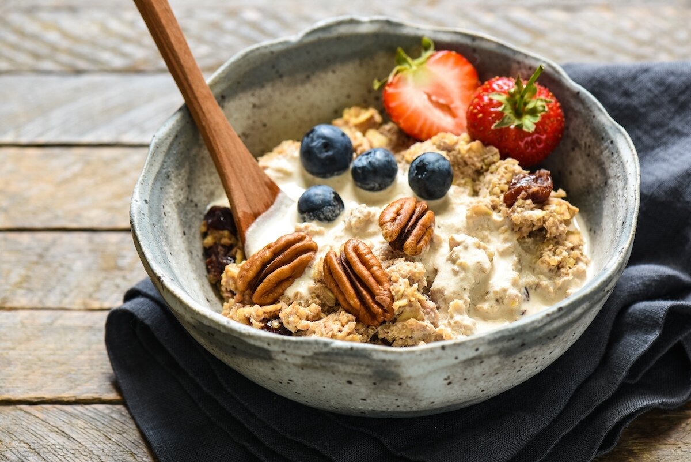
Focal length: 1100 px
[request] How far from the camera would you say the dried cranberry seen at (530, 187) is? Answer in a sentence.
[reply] The distance between the lens and the dried cranberry seen at (530, 187) is 0.335 m.
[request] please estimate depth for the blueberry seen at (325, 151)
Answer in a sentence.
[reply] The blueberry seen at (325, 151) lies at roughly 0.355 m from the camera.
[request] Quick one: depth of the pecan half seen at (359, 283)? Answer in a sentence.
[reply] The depth of the pecan half seen at (359, 283) is 0.315 m.
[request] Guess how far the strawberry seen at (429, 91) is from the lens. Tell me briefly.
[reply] The strawberry seen at (429, 91) sits 0.375 m from the camera.
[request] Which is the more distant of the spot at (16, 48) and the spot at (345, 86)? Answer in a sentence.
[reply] Of the spot at (16, 48) and the spot at (345, 86), the more distant from the viewpoint is the spot at (16, 48).
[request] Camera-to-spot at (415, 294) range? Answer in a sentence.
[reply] The z-distance from the camera to the spot at (415, 294) is 0.313 m.
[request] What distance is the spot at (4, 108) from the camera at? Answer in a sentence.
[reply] From the lens, the spot at (4, 108) is about 0.451 m away.
